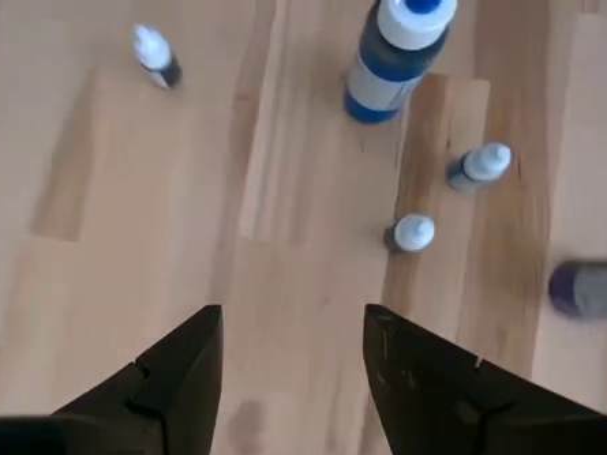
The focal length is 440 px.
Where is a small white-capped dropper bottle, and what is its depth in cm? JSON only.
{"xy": [480, 168], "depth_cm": 21.6}
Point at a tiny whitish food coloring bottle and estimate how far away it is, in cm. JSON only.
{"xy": [156, 56], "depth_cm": 23.2}
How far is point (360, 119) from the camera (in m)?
0.253
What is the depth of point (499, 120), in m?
0.253
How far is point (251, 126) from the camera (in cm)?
26.1
